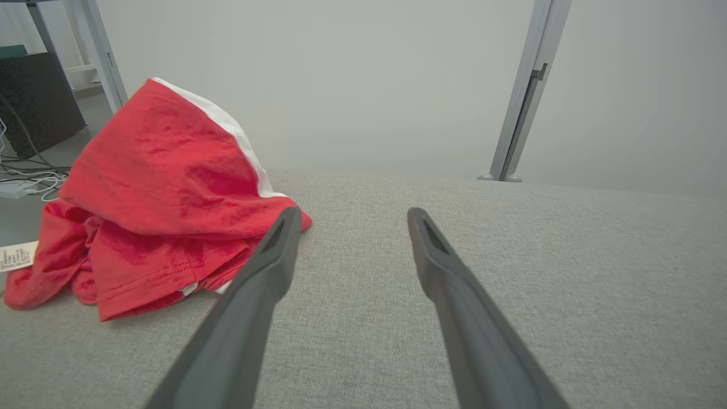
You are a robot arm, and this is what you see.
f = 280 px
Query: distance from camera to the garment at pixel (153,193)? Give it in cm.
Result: Estimated at 19.1 cm.
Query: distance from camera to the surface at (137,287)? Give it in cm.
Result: Estimated at 18.9 cm.
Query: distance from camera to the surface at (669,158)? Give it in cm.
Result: Estimated at 61.4 cm.
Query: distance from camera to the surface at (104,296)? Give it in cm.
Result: Estimated at 19.0 cm.
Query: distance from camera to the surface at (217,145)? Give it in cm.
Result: Estimated at 22.4 cm.
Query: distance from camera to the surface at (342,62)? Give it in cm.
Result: Estimated at 60.2 cm.
